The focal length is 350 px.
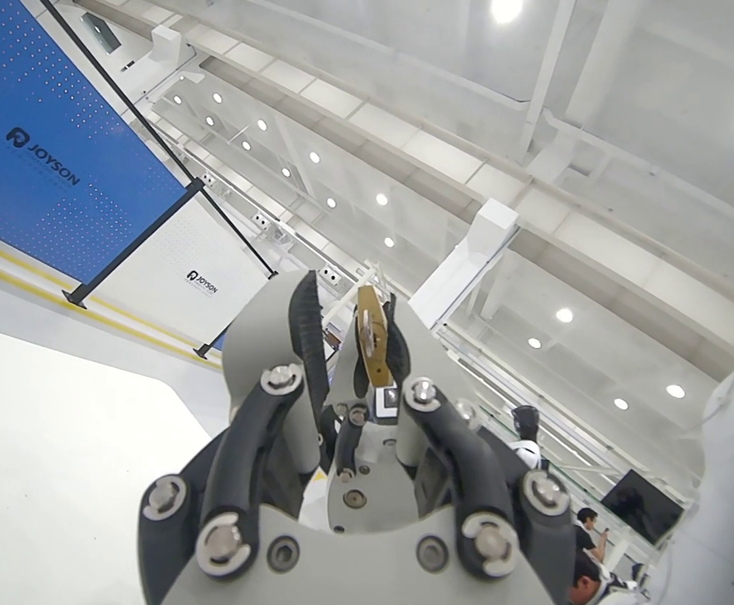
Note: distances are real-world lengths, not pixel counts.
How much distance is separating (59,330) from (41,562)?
80.70 inches

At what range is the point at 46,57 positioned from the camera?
145.5 cm

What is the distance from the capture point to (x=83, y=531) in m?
0.303

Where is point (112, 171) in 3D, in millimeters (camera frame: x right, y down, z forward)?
(-1466, -755, 1979)

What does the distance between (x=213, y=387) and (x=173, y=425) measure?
105.78 inches

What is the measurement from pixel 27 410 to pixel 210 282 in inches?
116.58

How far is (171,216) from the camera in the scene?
245.3 cm

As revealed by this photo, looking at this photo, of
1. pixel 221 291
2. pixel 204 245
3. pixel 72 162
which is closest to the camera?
pixel 72 162

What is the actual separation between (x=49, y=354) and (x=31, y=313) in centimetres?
170.1

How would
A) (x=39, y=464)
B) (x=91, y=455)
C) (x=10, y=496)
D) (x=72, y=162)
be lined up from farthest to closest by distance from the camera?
(x=72, y=162) > (x=91, y=455) > (x=39, y=464) > (x=10, y=496)

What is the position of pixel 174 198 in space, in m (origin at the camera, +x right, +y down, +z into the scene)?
(-1.315, -0.713, 2.378)

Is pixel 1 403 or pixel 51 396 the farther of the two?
pixel 51 396

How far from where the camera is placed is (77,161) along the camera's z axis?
5.917 ft

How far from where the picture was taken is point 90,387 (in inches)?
19.83

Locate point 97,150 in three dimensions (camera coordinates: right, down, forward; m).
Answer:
(-1.463, -0.828, 1.854)

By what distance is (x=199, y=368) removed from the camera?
3163 mm

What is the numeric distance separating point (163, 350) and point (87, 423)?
2.691m

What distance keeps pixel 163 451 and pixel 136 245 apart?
2.329m

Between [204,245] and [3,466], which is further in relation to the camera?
[204,245]

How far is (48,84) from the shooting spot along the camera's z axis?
4.991 feet

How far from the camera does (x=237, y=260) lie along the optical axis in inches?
126.71

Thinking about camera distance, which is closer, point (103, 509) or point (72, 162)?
point (103, 509)

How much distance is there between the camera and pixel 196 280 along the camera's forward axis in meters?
2.988
